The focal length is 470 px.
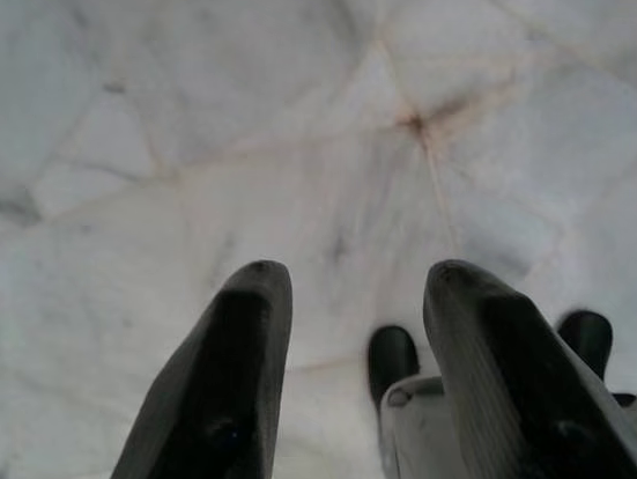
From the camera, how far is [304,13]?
0.744 meters

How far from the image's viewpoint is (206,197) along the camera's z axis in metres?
0.717

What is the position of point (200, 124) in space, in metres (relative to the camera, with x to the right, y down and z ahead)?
(-0.185, -0.180, 0.736)

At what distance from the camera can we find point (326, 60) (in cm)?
72.6

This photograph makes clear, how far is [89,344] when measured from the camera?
719 millimetres

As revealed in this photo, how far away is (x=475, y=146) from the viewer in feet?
2.263

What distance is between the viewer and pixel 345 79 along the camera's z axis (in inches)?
28.30

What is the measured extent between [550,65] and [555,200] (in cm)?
20.7

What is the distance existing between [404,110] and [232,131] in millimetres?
264

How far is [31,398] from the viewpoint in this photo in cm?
72.1

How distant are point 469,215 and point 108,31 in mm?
701

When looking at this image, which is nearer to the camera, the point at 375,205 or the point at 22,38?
the point at 375,205

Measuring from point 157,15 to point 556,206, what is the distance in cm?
72.9

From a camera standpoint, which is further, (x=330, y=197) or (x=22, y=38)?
(x=22, y=38)

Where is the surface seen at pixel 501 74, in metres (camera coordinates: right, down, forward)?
(0.275, -0.248, 0.699)

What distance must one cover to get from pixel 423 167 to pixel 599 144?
0.847 ft

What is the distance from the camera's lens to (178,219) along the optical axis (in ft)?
2.359

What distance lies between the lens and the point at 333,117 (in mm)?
713

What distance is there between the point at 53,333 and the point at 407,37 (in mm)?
715

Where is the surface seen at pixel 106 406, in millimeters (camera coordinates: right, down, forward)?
(-322, 254, 708)
